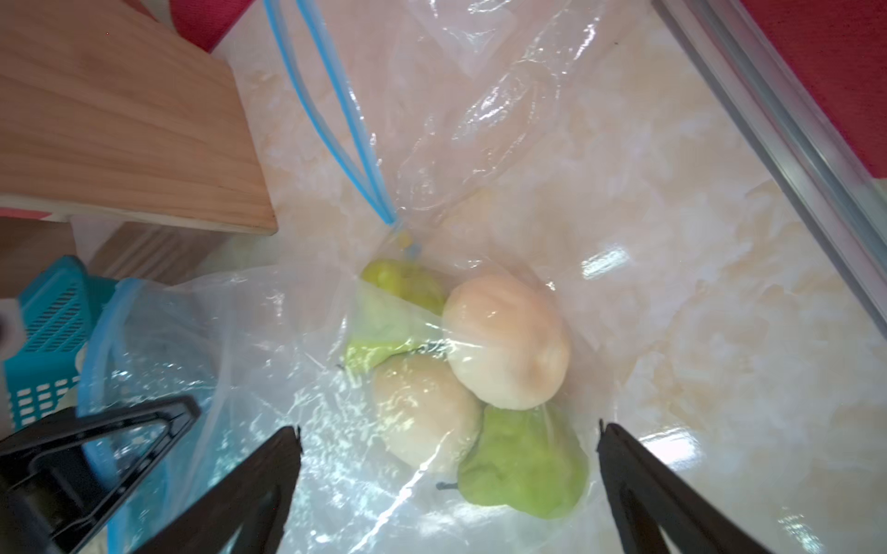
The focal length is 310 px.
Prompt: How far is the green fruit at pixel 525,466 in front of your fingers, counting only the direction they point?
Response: About 2.1 in.

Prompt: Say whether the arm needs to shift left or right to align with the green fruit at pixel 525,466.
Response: Right.

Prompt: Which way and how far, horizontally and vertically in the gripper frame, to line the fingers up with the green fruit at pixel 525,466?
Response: Right by 1.8 in, down by 3.6 in.

